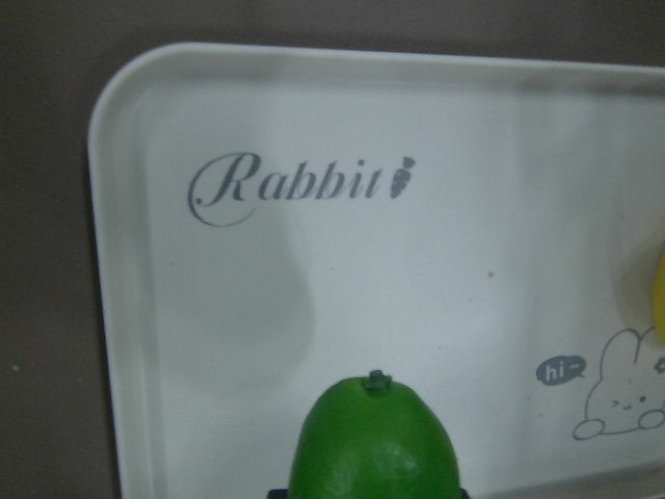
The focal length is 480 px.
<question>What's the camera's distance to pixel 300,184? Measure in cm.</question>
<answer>18.8 cm</answer>
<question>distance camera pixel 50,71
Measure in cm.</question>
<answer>16.0 cm</answer>
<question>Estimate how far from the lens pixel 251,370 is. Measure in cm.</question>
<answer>20.4 cm</answer>
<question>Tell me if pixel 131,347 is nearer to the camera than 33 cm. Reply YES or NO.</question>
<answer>YES</answer>
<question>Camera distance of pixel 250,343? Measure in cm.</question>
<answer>20.1 cm</answer>
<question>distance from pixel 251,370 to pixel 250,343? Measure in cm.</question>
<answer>1.3 cm</answer>
